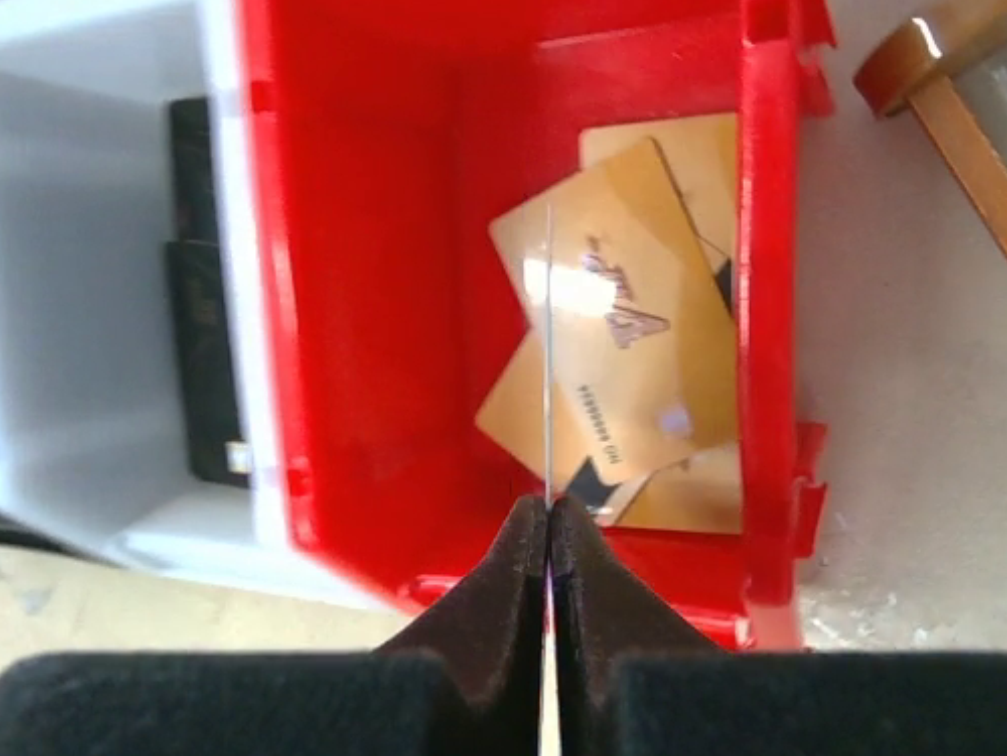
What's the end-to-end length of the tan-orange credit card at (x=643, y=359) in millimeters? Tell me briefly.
Roughly 84 mm.
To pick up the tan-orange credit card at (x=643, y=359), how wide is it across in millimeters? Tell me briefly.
Close to 48 mm.
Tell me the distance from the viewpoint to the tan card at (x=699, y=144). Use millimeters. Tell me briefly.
Its depth is about 206 mm.
